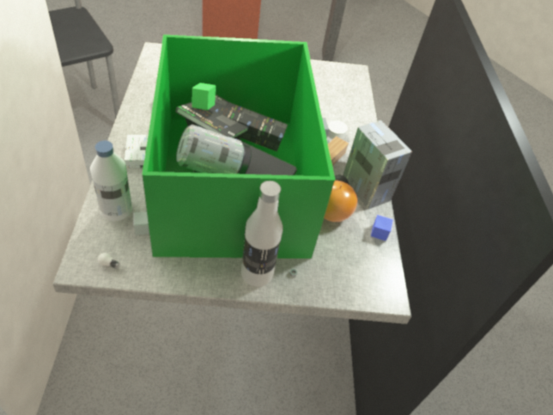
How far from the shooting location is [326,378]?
1729 mm

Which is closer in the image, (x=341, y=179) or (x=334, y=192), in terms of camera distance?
(x=334, y=192)

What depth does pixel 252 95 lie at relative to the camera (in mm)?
1123

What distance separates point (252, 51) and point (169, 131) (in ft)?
0.869

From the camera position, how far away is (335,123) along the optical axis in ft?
3.888

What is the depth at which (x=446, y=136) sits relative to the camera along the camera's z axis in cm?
111.5

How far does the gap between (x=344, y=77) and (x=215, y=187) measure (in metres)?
0.720

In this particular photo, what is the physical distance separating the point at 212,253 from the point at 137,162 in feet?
0.918

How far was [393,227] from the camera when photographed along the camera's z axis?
102.3 centimetres

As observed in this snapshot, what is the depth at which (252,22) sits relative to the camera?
2.635 m

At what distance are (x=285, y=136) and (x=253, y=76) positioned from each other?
6.34 inches

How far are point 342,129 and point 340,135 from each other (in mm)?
17

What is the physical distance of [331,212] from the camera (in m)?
0.967

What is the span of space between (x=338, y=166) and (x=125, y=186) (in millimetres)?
477

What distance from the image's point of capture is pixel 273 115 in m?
1.173

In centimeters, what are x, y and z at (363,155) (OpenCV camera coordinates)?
(17.6, -10.6, 99.9)

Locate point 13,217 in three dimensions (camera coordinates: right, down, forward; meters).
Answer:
(-0.672, 0.026, 1.233)

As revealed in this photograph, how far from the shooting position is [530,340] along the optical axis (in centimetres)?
192.2

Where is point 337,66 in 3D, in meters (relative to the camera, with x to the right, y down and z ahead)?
(0.170, -0.397, 1.382)
